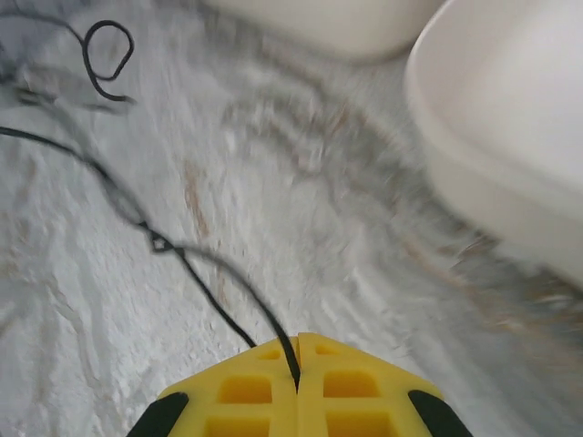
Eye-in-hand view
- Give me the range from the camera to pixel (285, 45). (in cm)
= 29.1
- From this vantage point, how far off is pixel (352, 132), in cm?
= 23.9
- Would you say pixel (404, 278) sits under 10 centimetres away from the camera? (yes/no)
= No
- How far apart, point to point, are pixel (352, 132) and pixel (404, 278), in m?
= 0.104
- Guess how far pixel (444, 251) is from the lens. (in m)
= 0.191
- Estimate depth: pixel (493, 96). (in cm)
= 20.9
